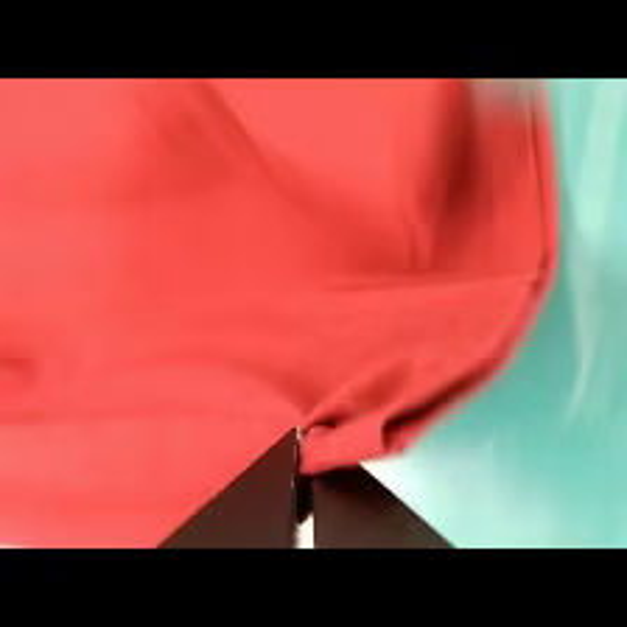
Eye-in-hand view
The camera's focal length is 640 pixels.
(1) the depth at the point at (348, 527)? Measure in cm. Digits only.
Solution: 11.2
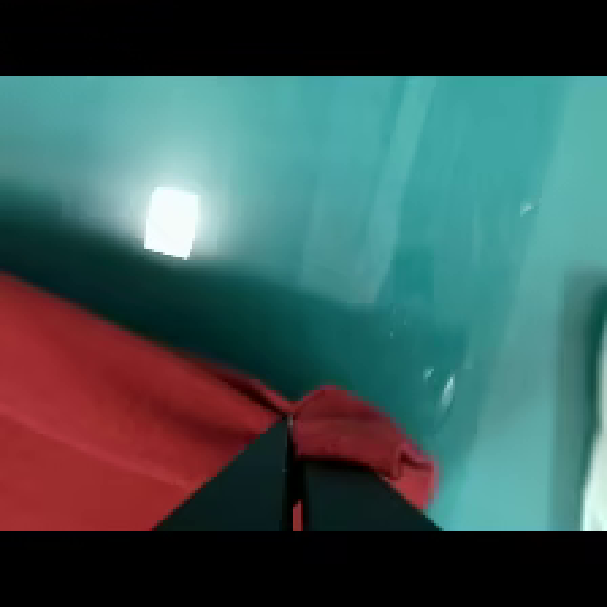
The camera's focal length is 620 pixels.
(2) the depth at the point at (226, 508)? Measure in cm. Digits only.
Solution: 11.2
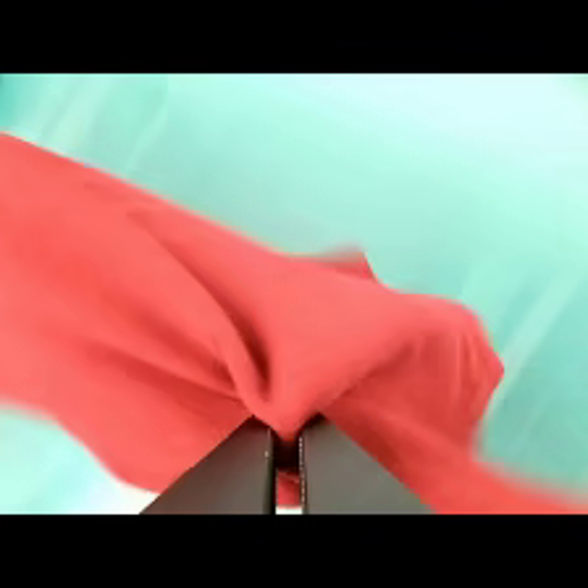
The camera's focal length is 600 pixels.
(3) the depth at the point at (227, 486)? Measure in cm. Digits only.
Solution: 11.4
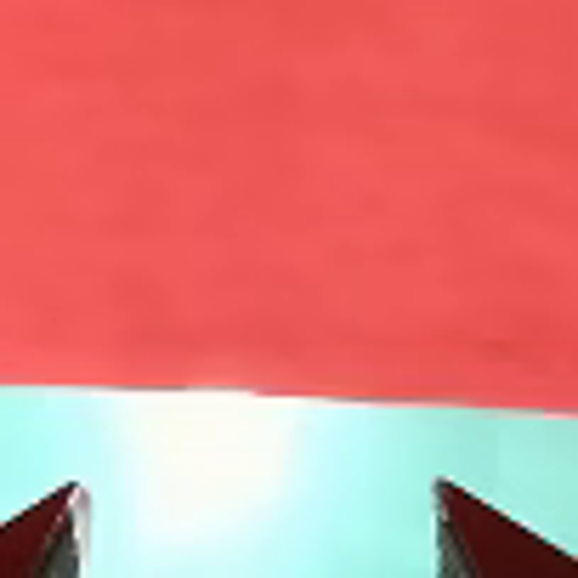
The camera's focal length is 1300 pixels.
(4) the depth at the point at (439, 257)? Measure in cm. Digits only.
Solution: 32.1
